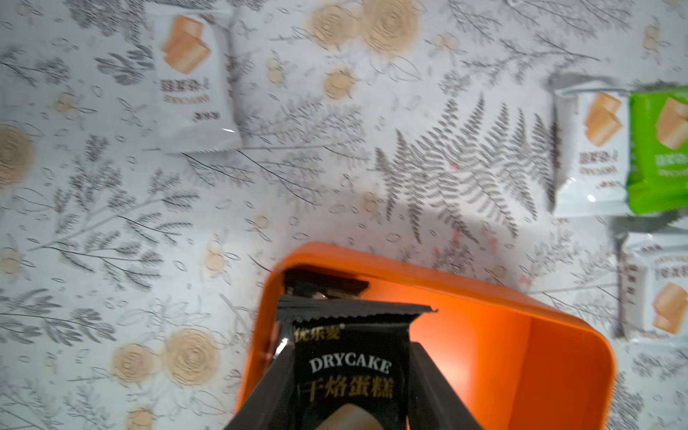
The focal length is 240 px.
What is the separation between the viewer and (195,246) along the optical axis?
171mm

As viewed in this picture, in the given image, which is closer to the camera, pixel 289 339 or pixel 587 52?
pixel 289 339

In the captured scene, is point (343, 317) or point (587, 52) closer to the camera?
point (343, 317)

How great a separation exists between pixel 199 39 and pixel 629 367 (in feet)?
1.24

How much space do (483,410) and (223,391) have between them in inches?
7.45

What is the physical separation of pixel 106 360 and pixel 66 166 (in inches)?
5.10

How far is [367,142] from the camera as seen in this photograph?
0.571 feet

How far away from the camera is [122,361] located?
170 mm

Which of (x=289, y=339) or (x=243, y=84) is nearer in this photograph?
(x=289, y=339)

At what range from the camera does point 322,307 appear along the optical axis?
84mm

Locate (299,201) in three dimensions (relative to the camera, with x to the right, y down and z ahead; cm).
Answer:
(-3.5, -1.0, 17.3)

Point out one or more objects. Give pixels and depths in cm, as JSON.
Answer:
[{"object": "black packet", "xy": [348, 323], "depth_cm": 8.0}]

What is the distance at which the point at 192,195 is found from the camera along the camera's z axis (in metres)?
0.17

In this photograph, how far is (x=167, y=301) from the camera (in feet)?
0.56

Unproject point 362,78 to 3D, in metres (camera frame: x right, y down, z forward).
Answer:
(0.010, -0.092, 0.173)

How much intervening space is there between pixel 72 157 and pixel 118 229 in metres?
0.06

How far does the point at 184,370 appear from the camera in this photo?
0.564ft

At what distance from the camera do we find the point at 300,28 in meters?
0.17
